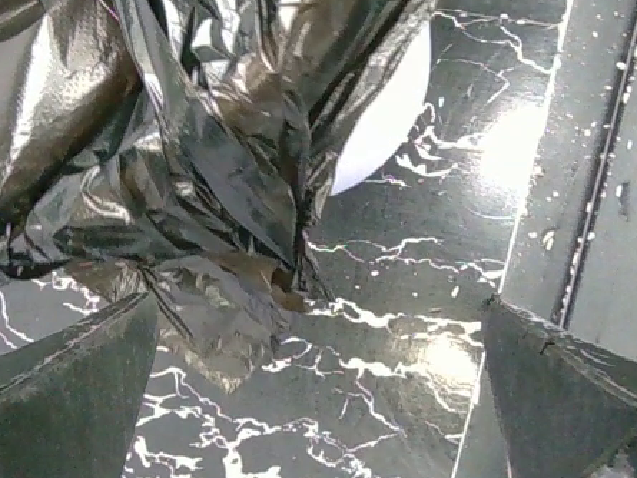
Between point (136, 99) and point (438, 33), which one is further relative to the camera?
point (438, 33)

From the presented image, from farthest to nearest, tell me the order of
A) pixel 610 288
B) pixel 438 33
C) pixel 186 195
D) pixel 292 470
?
pixel 292 470, pixel 438 33, pixel 610 288, pixel 186 195

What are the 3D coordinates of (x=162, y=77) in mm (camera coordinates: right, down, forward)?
(-30, -32, 109)

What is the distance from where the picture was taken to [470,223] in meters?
0.361

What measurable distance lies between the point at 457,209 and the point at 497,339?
0.779 feet

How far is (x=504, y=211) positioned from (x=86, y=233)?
28.9cm

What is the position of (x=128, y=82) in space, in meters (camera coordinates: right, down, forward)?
(-0.042, -0.035, 0.123)

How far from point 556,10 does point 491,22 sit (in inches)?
1.53

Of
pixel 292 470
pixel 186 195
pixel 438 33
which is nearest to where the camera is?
pixel 186 195

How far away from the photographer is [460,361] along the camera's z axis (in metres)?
0.364

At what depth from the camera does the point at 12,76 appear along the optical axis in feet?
0.389

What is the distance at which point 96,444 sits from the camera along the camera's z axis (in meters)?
0.111

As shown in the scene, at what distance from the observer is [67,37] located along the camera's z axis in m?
0.120

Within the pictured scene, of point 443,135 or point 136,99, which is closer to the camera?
point 136,99

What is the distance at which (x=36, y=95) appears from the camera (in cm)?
11.9

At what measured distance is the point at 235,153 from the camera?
119mm

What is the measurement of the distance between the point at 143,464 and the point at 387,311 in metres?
0.228

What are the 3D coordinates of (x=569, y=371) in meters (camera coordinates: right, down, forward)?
(0.043, 0.023, 0.094)

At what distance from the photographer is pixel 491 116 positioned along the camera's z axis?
1.168 feet

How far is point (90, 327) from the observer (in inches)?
4.50

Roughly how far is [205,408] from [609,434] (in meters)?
0.372

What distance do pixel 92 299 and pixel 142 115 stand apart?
0.363 metres

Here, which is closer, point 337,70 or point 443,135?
point 337,70
